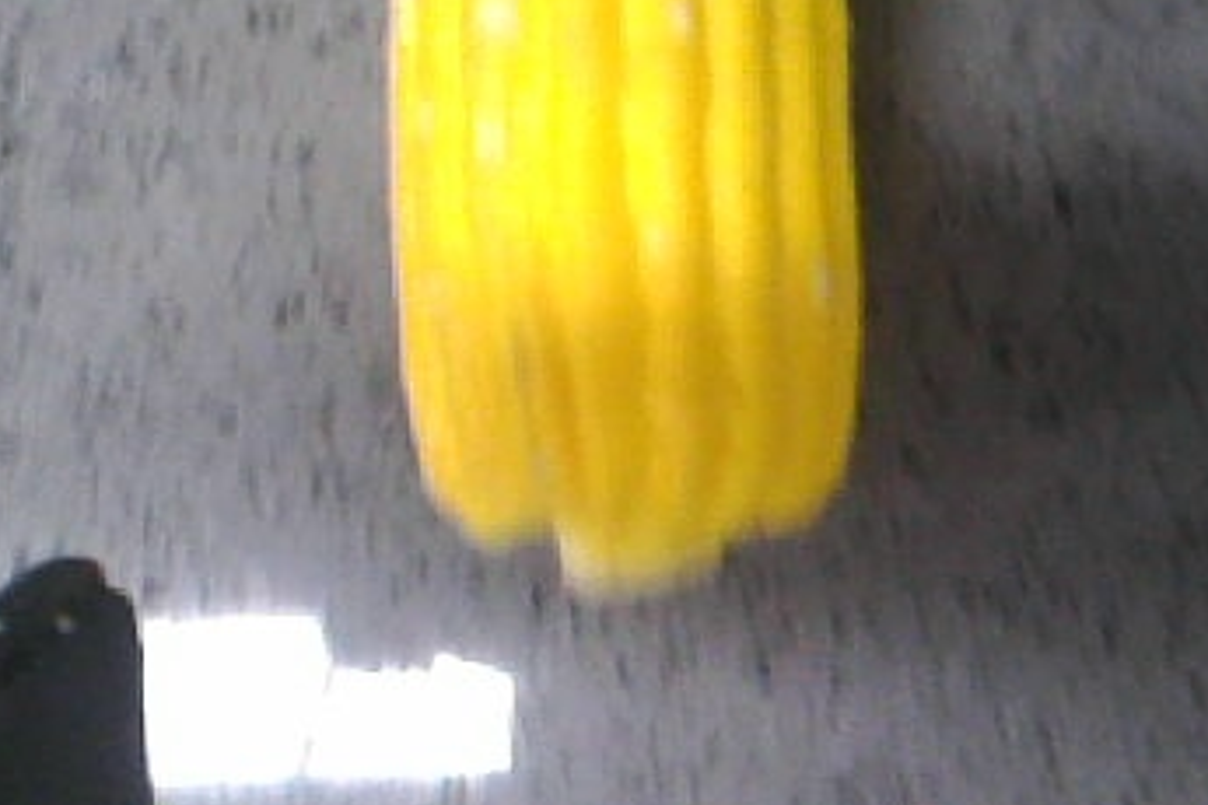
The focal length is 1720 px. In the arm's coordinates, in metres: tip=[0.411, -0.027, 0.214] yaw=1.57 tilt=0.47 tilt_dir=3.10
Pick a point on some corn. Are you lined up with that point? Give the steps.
Corn: at (621, 29)
Spot straight below the gripper: (702, 574)
Gap right in the image ≈ -0.007 m
Gap up in the image ≈ 0.055 m
Image right, in the arm's axes = (cos(yaw), sin(yaw)) = (cos(1.57), sin(1.57)) = (0.001, 1.000)
Image up, in the arm's axes = (-sin(yaw), cos(yaw)) = (-1.000, 0.001)
Move = gap right * image right + gap up * image up = -0.007 * (0.001, 1.000) + 0.055 * (-1.000, 0.001) = (-0.055, -0.007) m
Target = tip + move = (0.411, -0.027) + (-0.055, -0.007) = (0.356, -0.034) m
Length of the move = sqrt((-0.055)^2 + (-0.007)^2) = 0.055 m
Lined up (within 0.02 m)? 0.055 >= 0.02, so no
